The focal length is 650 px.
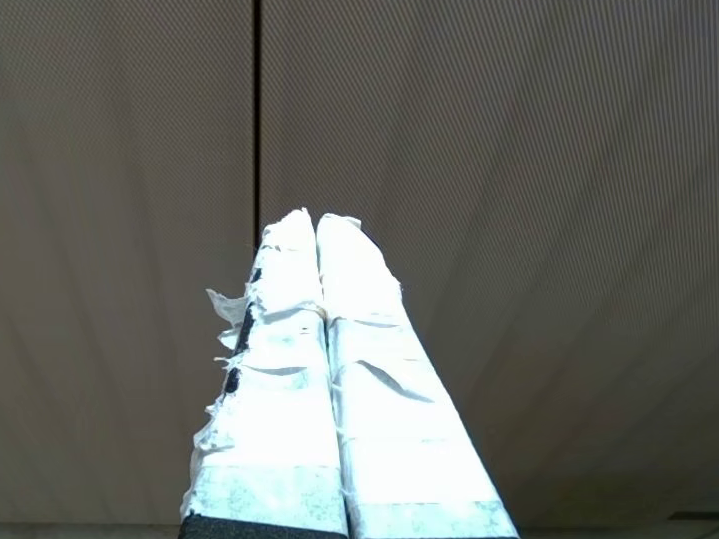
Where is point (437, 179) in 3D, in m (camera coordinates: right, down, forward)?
(0.033, -0.039, 0.294)

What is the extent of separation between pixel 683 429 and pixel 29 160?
49.8 centimetres

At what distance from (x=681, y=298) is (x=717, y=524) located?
54.2 centimetres

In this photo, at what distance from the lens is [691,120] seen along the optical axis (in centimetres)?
28.4

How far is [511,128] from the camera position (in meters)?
0.275

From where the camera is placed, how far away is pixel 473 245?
0.332m

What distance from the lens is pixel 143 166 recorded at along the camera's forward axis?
27.1 cm

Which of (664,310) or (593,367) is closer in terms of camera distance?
(664,310)

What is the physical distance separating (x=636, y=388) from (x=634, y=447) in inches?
4.29

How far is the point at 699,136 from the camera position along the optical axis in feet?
0.956

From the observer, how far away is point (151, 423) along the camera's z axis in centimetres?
46.7

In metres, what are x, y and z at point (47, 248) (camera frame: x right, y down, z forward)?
(-0.155, -0.010, 0.307)

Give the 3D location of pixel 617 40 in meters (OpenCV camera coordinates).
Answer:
(0.090, -0.081, 0.249)

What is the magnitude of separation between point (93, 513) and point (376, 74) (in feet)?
1.848

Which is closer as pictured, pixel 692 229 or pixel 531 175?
pixel 531 175

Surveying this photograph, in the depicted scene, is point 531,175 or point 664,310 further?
point 664,310

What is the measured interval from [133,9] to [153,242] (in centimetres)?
12.3

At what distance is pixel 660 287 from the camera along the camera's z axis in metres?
0.377

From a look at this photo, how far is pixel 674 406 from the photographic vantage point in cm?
49.9

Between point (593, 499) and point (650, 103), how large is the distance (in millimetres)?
492

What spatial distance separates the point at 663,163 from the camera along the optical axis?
30.1 cm

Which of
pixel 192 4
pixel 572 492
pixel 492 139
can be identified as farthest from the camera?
pixel 572 492

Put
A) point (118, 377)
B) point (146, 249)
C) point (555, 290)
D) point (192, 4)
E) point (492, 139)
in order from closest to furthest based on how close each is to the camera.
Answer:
1. point (192, 4)
2. point (492, 139)
3. point (146, 249)
4. point (555, 290)
5. point (118, 377)
